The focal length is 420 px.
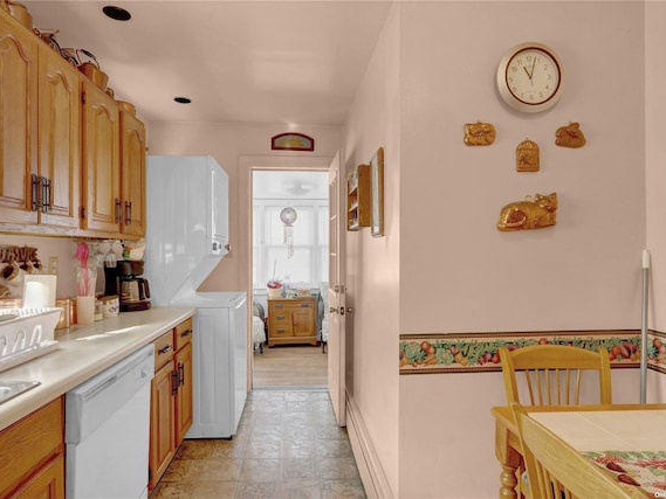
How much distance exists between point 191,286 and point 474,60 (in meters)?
2.41

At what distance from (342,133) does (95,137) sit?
7.12ft

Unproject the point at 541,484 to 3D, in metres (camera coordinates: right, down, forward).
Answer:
(0.49, 0.55, 1.00)

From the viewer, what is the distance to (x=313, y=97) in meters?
3.14

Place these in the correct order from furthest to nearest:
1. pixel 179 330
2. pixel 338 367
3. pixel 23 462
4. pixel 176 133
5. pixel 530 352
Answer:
pixel 176 133, pixel 338 367, pixel 179 330, pixel 530 352, pixel 23 462

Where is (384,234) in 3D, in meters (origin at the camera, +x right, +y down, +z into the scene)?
(0.25, -0.08, 2.10)

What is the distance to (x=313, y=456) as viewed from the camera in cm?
272

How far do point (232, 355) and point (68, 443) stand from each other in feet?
5.10

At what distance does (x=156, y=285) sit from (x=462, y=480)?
229 cm

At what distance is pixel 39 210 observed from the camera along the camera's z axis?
168 centimetres

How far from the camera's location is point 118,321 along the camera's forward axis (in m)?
2.38

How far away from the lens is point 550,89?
1.81 metres

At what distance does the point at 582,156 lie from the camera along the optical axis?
186cm

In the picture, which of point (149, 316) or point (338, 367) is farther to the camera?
point (338, 367)

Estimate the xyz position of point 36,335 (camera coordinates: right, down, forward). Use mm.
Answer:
(-1100, 322, 1527)

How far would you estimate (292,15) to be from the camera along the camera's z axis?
6.77 ft

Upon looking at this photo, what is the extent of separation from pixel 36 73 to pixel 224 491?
2241mm

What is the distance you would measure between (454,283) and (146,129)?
10.2 ft

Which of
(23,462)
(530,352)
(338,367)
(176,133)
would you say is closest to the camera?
(23,462)

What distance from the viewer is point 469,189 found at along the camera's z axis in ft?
5.92

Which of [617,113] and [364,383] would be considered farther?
[364,383]

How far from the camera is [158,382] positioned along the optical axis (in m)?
2.25

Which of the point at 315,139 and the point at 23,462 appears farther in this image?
the point at 315,139
